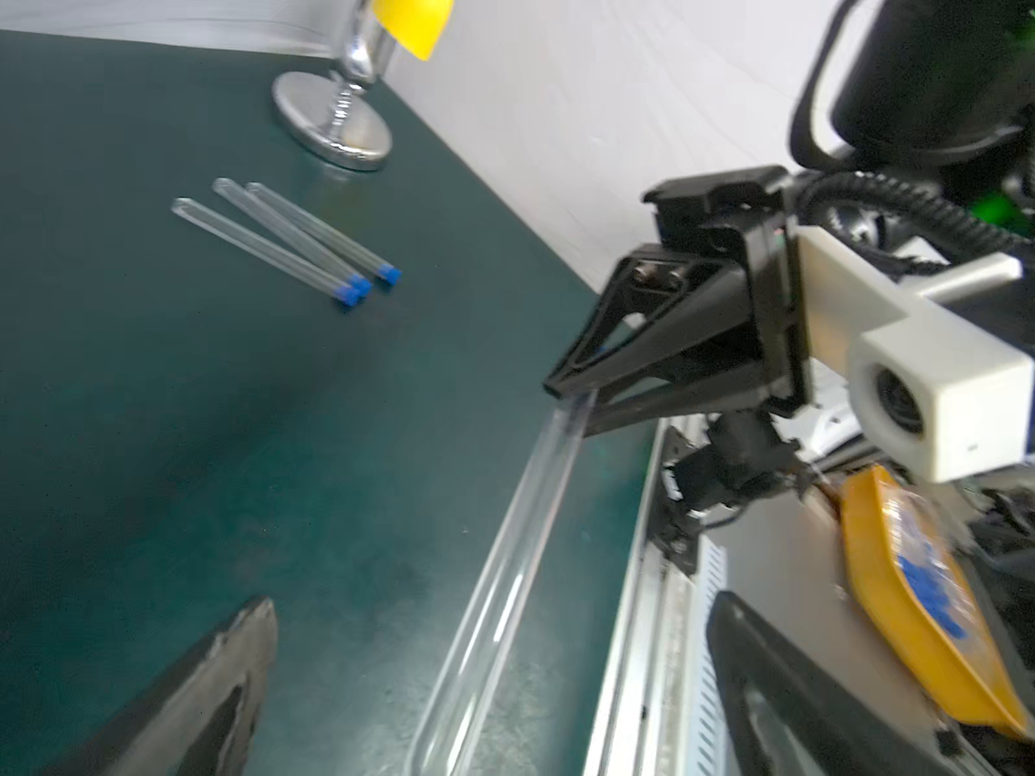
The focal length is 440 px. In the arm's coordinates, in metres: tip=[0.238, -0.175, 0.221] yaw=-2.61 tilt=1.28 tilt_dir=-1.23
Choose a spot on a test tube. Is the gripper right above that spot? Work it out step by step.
Test tube: pixel (189, 208)
Spot straight below the gripper: (271, 734)
Offset right in the picture ≈ -0.180 m
Offset up in the picture ≈ 0.330 m
Picture right, in the arm's axes = (cos(yaw), sin(yaw)) = (cos(-2.61), sin(-2.61)) = (-0.862, -0.507)
Picture up, in the arm's axes = (-sin(yaw), cos(yaw)) = (0.507, -0.862)
Move = offset right × picture right + offset up × picture up = -0.180 × (-0.862, -0.507) + 0.330 × (0.507, -0.862) = (0.322, -0.193) m
Goal = tip + move = (0.238, -0.175) + (0.322, -0.193) = (0.560, -0.368) m
Length of the move = √(0.322² + (-0.193)²) = 0.375 m
Lined up (within 0.02 m)? 0.375 ≥ 0.02, so no
